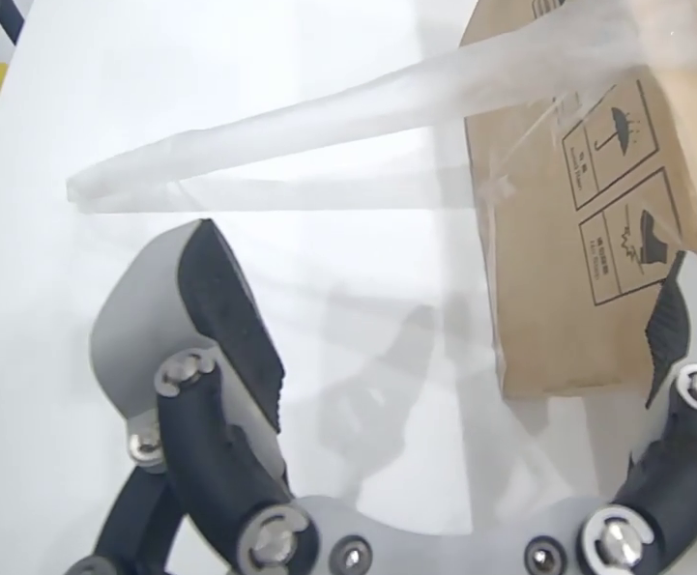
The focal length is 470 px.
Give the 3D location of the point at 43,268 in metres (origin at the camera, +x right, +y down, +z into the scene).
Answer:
(-0.144, -0.010, 0.249)

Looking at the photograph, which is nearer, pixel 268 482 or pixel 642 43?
pixel 268 482

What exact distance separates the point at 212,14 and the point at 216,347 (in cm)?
28.6

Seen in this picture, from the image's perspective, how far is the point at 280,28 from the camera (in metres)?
0.303

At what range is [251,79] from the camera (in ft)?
0.952

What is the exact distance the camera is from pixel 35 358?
0.238m

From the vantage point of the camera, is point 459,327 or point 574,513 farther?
point 459,327

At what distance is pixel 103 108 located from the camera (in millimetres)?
274

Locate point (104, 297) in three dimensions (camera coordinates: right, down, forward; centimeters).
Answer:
(-11.6, 0.4, 24.8)

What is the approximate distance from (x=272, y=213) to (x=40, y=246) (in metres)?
0.110

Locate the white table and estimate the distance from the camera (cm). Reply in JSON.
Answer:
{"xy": [206, 12], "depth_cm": 30.0}

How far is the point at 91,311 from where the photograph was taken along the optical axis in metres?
0.245

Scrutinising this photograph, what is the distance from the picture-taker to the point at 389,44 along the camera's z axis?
30.8 centimetres

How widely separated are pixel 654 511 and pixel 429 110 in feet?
0.468

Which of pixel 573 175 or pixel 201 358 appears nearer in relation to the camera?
pixel 201 358

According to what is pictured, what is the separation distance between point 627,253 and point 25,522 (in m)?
0.262

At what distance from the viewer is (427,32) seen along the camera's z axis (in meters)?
0.314

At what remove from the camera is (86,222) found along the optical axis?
0.841 ft
